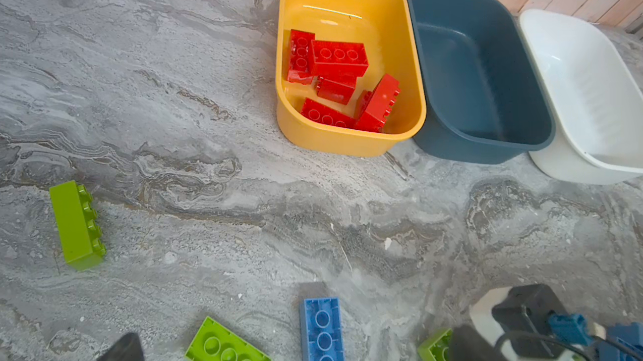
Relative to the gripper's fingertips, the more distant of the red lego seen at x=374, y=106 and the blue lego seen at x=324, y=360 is the red lego.
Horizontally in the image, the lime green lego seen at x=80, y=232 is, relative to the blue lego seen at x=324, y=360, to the left.
